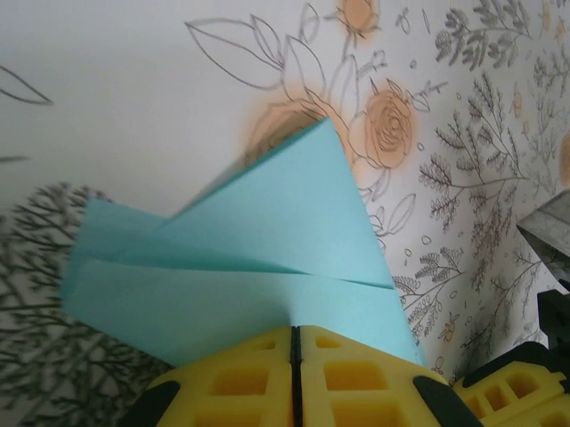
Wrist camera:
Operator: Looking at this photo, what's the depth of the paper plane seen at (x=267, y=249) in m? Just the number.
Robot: 0.087
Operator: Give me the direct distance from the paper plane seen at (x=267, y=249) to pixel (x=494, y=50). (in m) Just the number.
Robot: 0.161
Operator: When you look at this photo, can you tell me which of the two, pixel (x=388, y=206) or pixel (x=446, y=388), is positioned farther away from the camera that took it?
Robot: pixel (x=388, y=206)
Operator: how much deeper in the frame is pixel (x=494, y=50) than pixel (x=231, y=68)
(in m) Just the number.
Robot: 0.088
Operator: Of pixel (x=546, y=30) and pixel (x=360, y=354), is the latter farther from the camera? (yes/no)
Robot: no
